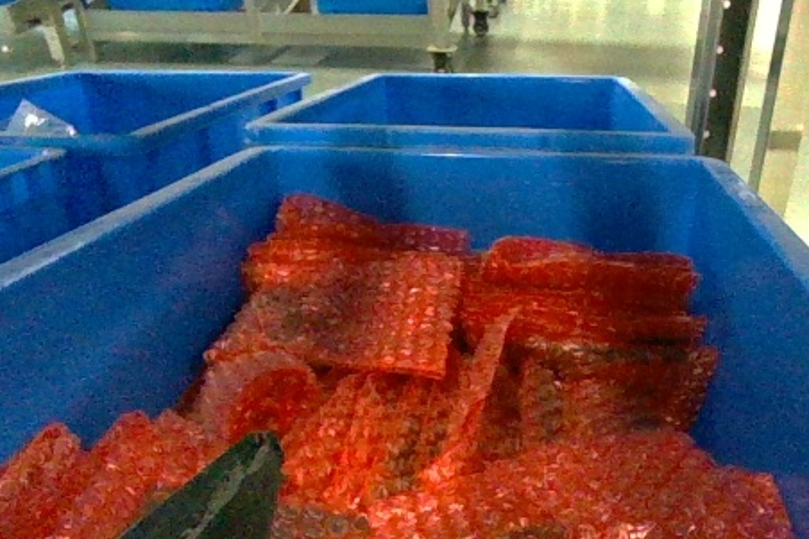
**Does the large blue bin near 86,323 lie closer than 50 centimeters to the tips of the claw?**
Yes.

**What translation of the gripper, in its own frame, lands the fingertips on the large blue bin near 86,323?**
Left: 20.3 centimeters, then down: 11.0 centimeters, then forward: 20.1 centimeters.

